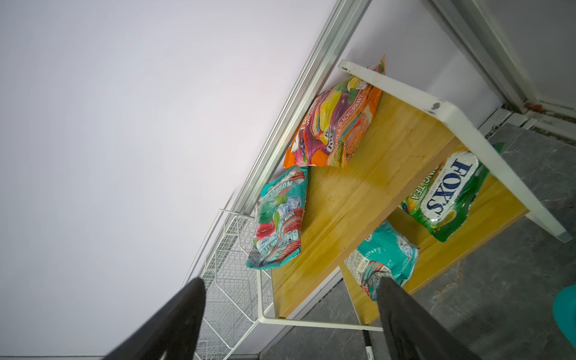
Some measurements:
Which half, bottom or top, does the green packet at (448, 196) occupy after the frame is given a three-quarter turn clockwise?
top
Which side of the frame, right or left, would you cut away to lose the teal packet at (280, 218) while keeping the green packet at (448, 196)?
left
